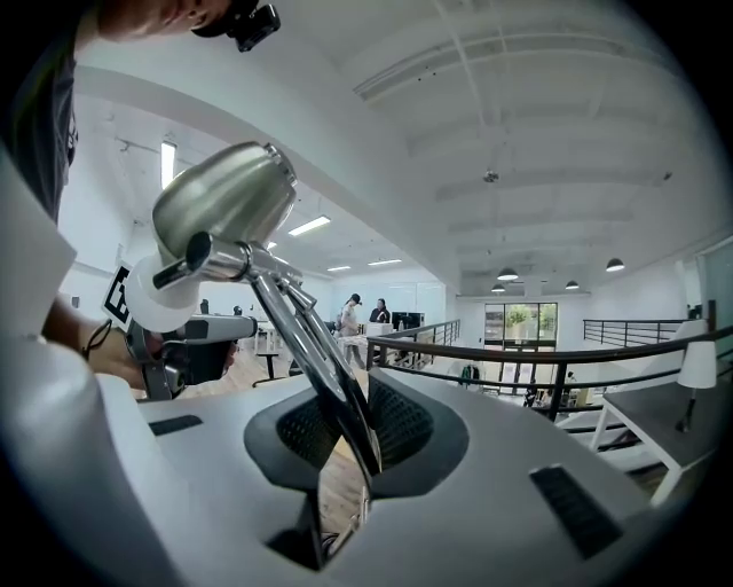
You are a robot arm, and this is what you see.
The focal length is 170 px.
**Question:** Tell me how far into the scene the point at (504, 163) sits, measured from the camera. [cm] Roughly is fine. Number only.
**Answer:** 206

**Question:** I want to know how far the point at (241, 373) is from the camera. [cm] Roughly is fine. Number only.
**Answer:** 252

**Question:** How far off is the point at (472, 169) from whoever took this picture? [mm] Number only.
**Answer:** 2408

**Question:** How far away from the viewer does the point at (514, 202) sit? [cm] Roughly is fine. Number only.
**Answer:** 290

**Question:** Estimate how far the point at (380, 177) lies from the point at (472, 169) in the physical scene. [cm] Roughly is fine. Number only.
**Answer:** 208

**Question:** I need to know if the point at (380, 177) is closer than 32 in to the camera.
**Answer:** No.

